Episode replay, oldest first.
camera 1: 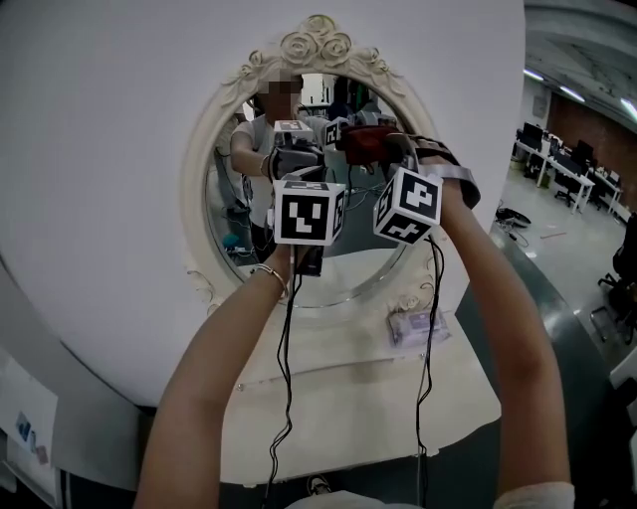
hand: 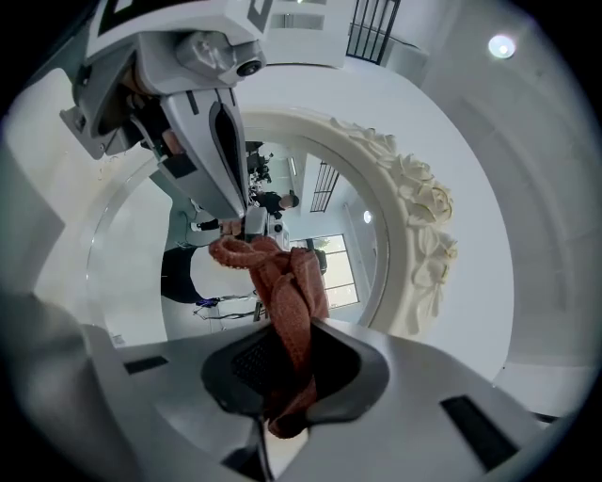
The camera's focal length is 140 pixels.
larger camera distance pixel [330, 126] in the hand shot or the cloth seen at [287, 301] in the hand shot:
pixel [330, 126] in the hand shot
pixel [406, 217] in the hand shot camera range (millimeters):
132
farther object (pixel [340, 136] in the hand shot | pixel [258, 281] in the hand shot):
pixel [340, 136] in the hand shot
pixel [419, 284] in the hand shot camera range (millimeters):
106
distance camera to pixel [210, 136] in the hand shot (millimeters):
66
